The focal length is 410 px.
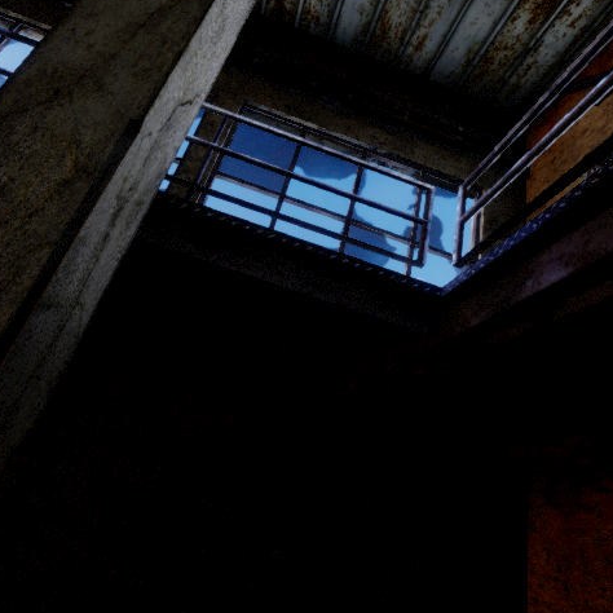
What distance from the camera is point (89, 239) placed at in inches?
53.2

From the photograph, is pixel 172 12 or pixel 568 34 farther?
pixel 568 34

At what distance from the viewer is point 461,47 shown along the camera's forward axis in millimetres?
6239

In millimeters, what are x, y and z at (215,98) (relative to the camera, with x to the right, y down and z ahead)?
(-1259, -2865, 5547)

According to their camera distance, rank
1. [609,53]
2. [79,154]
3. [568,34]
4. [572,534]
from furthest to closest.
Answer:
[568,34] > [609,53] > [572,534] > [79,154]

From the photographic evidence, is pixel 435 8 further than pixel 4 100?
Yes

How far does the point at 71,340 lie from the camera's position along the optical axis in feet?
4.89

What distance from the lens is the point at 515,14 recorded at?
18.8ft

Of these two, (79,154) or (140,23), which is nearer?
(79,154)

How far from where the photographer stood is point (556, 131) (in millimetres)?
1688

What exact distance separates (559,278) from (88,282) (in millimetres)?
1708

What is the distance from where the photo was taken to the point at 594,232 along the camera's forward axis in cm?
144

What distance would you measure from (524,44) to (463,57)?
2.72 feet

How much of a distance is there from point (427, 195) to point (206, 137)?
3.79m

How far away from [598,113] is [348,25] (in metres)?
3.75

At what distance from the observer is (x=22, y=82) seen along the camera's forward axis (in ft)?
4.55

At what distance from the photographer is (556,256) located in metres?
1.59

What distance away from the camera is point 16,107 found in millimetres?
1344

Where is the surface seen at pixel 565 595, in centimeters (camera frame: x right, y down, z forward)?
(228, 254, 382)

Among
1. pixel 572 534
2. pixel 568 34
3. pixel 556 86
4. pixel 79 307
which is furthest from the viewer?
pixel 568 34

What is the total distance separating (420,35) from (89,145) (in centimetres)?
653

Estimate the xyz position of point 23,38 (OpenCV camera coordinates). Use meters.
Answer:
(-1.55, -1.47, 2.17)

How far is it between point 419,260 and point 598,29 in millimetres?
5982
